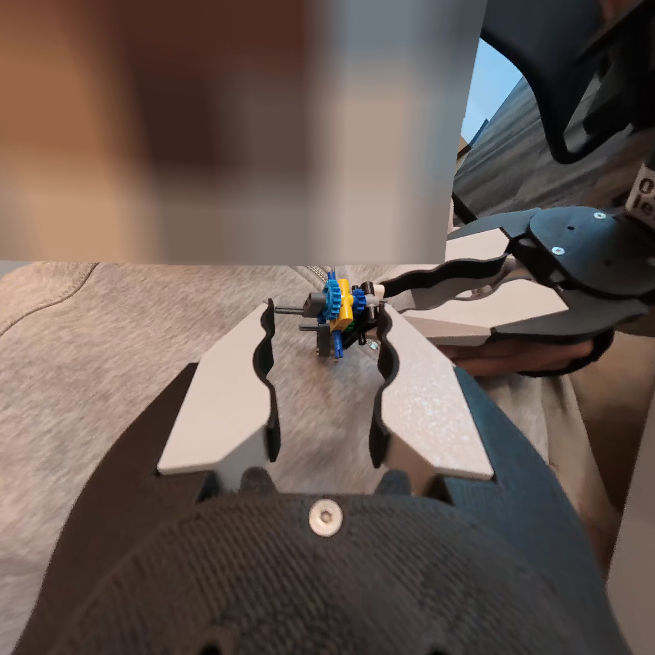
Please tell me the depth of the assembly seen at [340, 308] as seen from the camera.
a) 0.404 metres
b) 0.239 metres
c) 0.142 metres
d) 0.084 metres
c
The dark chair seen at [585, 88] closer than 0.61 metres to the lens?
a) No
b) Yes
a
